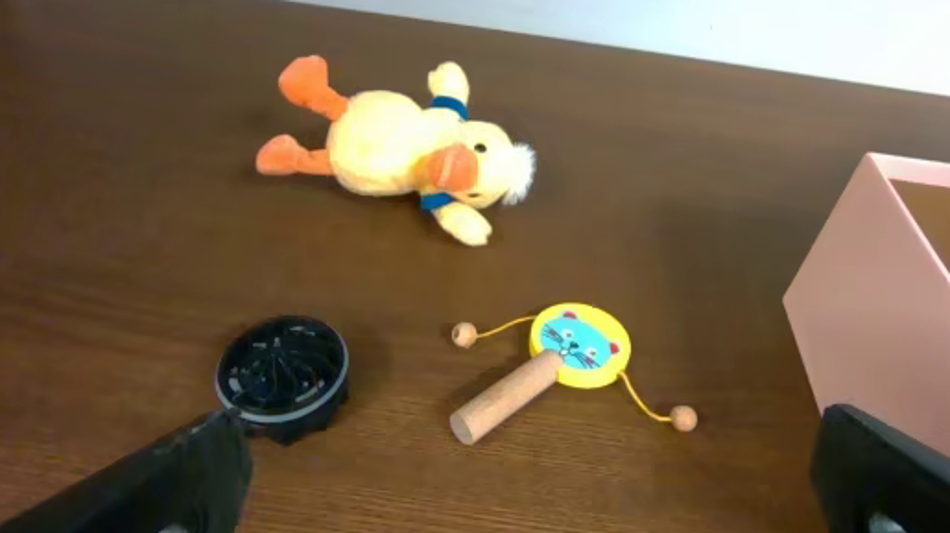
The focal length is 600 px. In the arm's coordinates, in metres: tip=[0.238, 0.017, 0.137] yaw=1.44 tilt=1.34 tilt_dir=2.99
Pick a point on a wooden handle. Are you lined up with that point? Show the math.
Wooden handle: at (493, 404)
Where the gripper would land if lowered straight down: below the image
Error right in the image: about -0.001 m
Error up in the image: about 0.094 m
Image right, in the arm's axes = (cos(yaw), sin(yaw)) = (cos(1.44), sin(1.44)) = (0.130, 0.991)
Image up, in the arm's axes = (-sin(yaw), cos(yaw)) = (-0.991, 0.130)
Move = error right * image right + error up * image up = -0.001 * (0.130, 0.991) + 0.094 * (-0.991, 0.130) = (-0.093, 0.011) m
Target = tip + move = (0.238, 0.017) + (-0.093, 0.011) = (0.145, 0.028) m
Length of the move = sqrt((-0.093)^2 + 0.011^2) = 0.094 m
Lined up (within 0.02 m)? 0.094 >= 0.02, so no
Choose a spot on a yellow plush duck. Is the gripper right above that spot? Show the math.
Yellow plush duck: at (404, 150)
Where the gripper would land if lowered straight down: below the image
Error right in the image: about -0.062 m
Error up in the image: about 0.234 m
Image right, in the arm's axes = (cos(yaw), sin(yaw)) = (cos(1.44), sin(1.44)) = (0.130, 0.991)
Image up, in the arm's axes = (-sin(yaw), cos(yaw)) = (-0.991, 0.130)
Move = error right * image right + error up * image up = -0.062 * (0.130, 0.991) + 0.234 * (-0.991, 0.130) = (-0.240, -0.031) m
Target = tip + move = (0.238, 0.017) + (-0.240, -0.031) = (-0.002, -0.014) m
Length of the move = sqrt((-0.240)^2 + (-0.031)^2) = 0.242 m
Lined up (within 0.02 m)? 0.242 >= 0.02, so no
